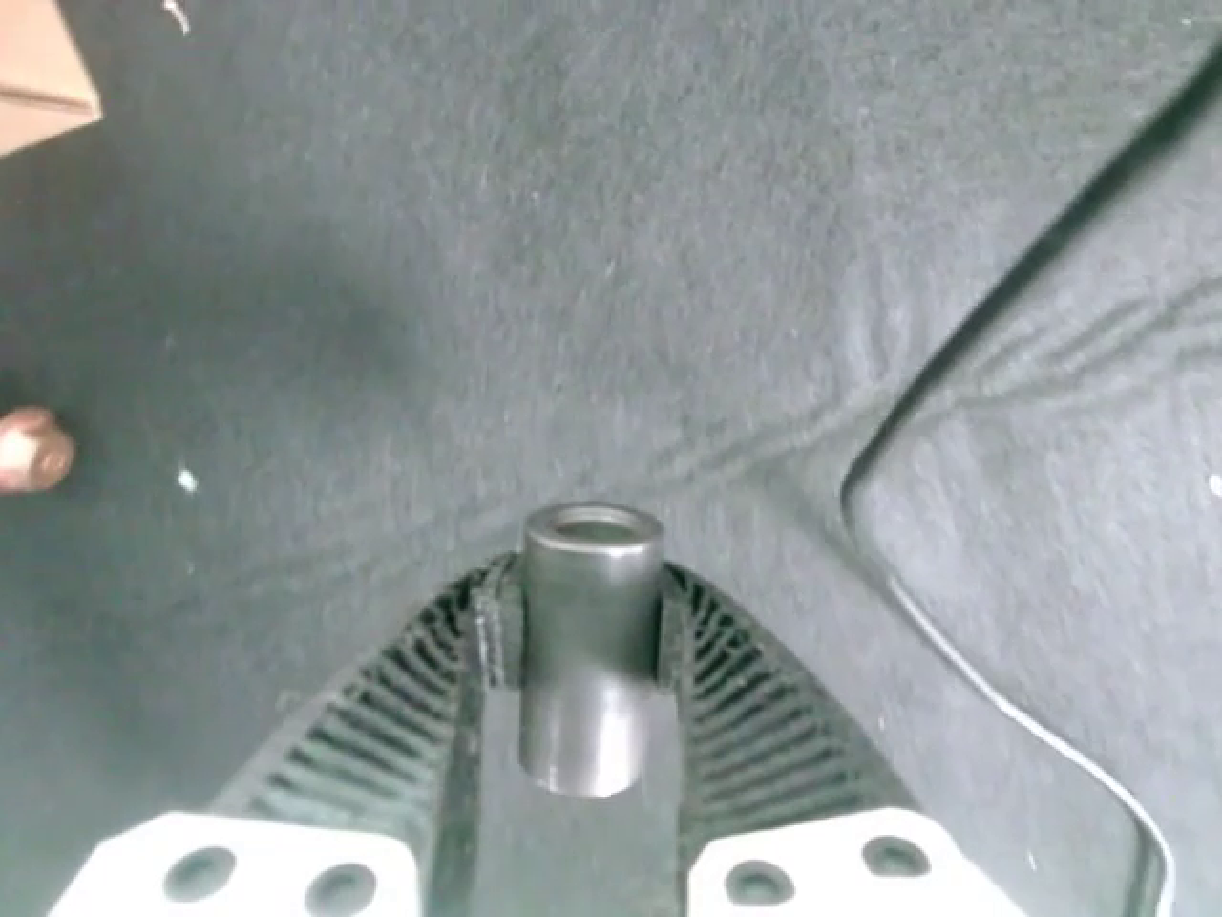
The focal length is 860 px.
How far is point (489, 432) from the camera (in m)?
0.202
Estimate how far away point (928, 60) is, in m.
0.173
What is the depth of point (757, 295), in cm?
18.9
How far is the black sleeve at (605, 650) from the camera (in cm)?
12.4
